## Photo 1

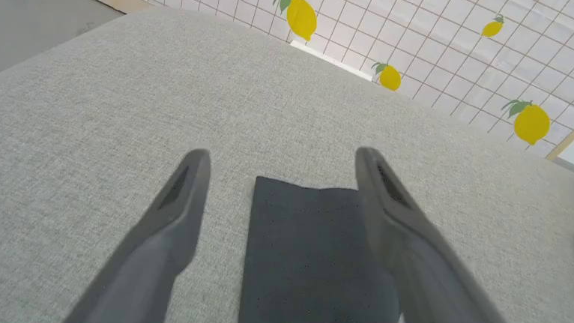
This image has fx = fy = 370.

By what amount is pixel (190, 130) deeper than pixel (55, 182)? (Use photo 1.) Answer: 60 millimetres
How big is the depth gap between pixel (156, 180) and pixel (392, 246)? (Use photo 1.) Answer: 119 millimetres
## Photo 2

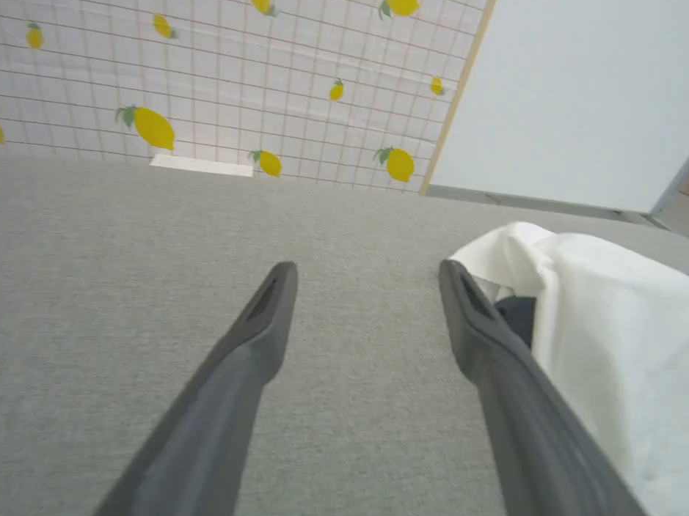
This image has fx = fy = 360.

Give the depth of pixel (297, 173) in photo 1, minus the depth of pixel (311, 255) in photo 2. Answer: -39 millimetres
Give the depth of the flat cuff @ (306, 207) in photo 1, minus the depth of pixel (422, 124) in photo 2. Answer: -664 millimetres
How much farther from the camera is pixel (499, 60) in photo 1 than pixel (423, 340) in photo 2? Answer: 568 millimetres
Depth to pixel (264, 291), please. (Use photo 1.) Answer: 184 millimetres
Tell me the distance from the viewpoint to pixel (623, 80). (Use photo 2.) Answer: 1079 millimetres
